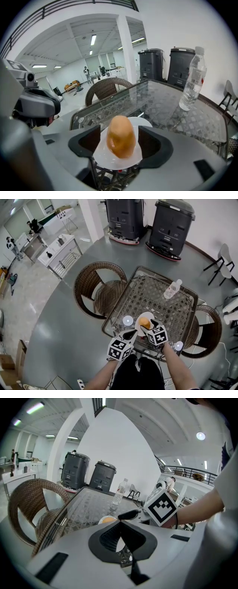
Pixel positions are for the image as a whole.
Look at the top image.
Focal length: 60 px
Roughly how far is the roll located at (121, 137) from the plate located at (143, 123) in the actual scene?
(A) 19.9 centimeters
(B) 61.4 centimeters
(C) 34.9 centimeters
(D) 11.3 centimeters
(D)
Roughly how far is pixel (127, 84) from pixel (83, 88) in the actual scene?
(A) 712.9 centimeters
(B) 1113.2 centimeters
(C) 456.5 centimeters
(C)
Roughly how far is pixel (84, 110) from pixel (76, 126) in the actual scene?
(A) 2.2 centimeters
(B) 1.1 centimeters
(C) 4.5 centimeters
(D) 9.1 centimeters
(D)
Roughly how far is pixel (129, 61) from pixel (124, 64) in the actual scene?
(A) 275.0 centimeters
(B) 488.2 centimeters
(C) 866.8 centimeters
(B)
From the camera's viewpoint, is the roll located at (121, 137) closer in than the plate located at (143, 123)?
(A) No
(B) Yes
(B)
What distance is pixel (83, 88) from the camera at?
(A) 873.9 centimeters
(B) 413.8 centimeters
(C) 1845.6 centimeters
(B)
